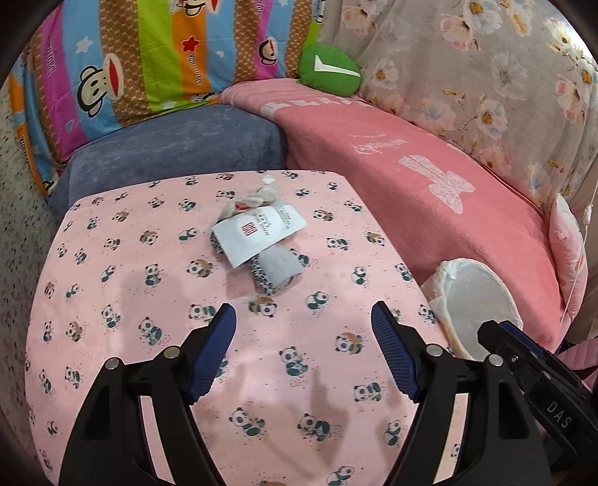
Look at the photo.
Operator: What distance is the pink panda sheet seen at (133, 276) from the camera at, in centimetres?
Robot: Roughly 25.4 cm
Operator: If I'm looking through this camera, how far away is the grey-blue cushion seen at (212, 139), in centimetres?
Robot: Roughly 58.2 cm
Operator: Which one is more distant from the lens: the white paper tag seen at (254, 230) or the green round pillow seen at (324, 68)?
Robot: The green round pillow
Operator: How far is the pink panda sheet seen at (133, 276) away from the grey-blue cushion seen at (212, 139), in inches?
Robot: Roughly 19.0 in
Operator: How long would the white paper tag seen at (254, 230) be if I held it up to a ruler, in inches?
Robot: Roughly 4.1 in
